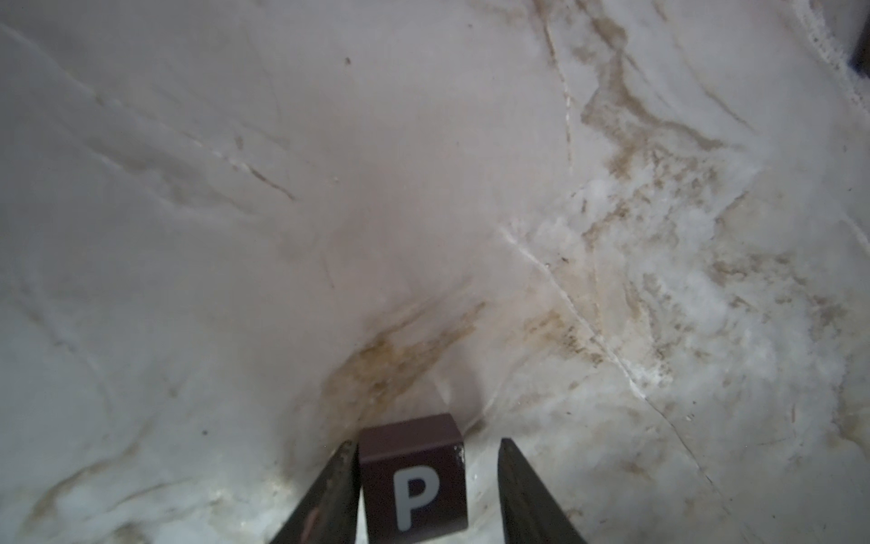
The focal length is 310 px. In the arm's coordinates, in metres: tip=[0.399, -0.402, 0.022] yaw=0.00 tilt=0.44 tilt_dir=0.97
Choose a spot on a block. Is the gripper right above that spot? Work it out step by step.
Block: pixel (412, 454)
Spot straight below the gripper: (430, 455)
Gap right in the picture ≈ -0.008 m
Gap up in the picture ≈ 0.009 m
Picture right, in the arm's axes = (cos(yaw), sin(yaw)) = (cos(0.00), sin(0.00)) = (1.000, 0.000)
Picture up, in the arm's axes = (-sin(yaw), cos(yaw)) = (0.000, 1.000)
Move = gap right × picture right + gap up × picture up = -0.008 × (1.000, 0.000) + 0.009 × (0.000, 1.000) = (-0.008, 0.009) m
New position = tip + move = (0.399, -0.402) + (-0.008, 0.009) = (0.391, -0.393) m
Length of the move = √((-0.008)² + 0.009²) = 0.012 m
Lined up (within 0.02 m)? 0.012 < 0.02, so yes
